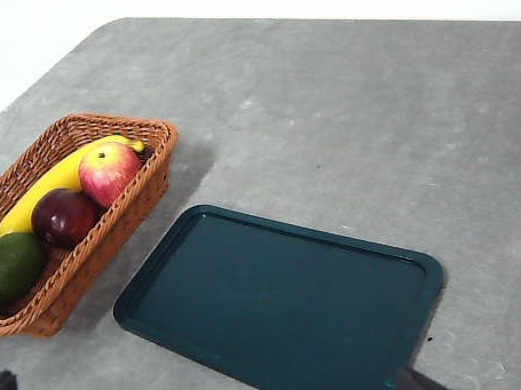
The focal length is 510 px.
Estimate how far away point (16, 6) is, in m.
0.989
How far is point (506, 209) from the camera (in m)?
0.454
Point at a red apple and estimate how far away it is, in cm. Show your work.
Pixel: (111, 165)
Opposite edges: (86, 193), (127, 145)
Apparent size = √((127 - 86)² + (193 - 145)²) = 63 px
Physical size ≈ 6.7 cm
Distance from the camera = focal length · physical size / apparent size = 510 · 6.7 / 63 = 54.2 cm
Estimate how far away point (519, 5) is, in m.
0.612
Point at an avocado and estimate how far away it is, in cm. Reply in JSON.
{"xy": [12, 263], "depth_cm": 51.0}
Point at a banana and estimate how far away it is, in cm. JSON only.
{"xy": [63, 174], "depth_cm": 58.2}
